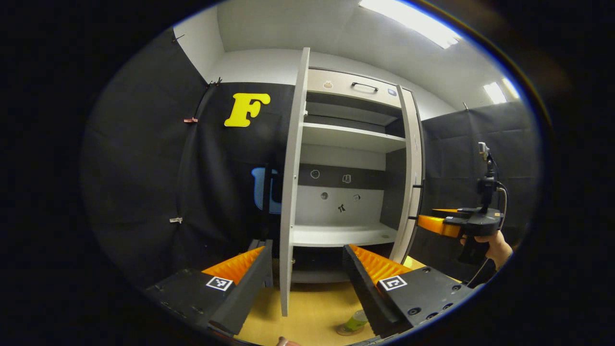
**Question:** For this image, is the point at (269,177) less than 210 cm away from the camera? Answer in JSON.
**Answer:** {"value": true}

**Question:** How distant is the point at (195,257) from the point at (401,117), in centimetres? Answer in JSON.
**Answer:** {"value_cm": 157.8}

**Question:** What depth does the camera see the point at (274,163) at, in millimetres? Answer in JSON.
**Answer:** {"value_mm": 902}

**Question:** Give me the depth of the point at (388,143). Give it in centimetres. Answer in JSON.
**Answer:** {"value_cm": 60.0}

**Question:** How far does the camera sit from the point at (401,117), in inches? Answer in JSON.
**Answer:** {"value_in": 23.4}

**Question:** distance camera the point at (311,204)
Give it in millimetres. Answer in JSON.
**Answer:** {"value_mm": 761}

